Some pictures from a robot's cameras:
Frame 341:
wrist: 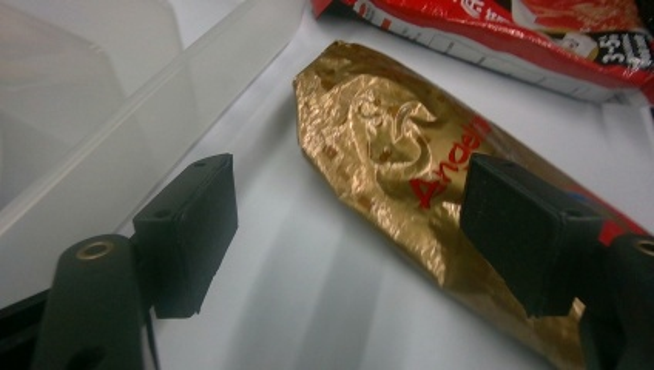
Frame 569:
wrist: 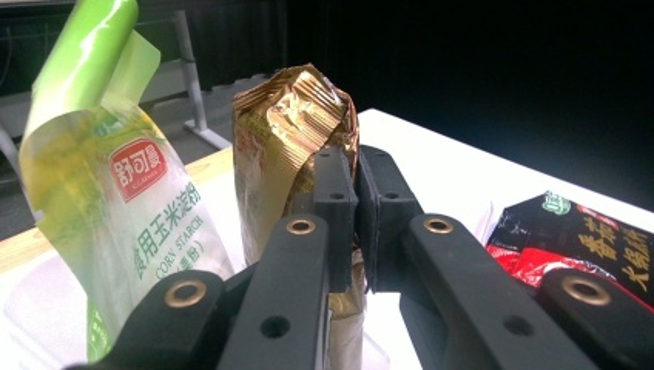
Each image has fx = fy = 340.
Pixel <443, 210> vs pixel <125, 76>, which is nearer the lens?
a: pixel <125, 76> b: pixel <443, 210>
a

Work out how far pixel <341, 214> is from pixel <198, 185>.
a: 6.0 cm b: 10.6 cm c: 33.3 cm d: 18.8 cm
c

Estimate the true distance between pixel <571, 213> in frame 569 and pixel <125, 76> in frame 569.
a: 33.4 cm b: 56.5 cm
a

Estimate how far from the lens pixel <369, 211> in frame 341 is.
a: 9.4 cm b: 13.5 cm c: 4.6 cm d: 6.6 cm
b

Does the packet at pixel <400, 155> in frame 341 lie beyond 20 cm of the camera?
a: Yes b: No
b

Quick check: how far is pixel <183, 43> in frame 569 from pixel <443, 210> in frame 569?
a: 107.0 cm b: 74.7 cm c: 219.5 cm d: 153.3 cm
d

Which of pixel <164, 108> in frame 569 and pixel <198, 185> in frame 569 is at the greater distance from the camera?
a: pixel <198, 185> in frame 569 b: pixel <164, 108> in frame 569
b

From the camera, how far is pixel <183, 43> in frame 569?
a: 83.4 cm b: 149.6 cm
b

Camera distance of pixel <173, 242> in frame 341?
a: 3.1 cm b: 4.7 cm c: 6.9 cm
c

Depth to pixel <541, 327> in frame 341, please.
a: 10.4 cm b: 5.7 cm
a

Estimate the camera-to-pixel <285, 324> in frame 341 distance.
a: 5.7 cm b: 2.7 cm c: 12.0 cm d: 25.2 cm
c

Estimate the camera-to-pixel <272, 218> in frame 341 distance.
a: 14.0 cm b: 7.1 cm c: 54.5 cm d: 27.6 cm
a

